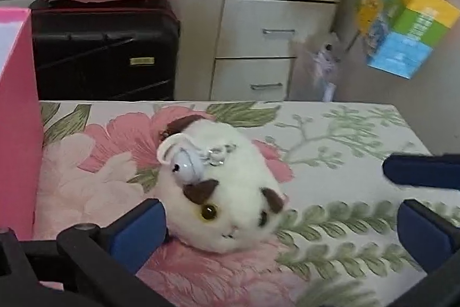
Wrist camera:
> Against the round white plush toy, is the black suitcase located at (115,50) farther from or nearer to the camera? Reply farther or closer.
Farther
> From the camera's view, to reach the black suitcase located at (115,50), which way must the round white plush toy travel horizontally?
Left
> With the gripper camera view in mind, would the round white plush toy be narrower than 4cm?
No
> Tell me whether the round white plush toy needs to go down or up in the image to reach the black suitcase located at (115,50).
Up
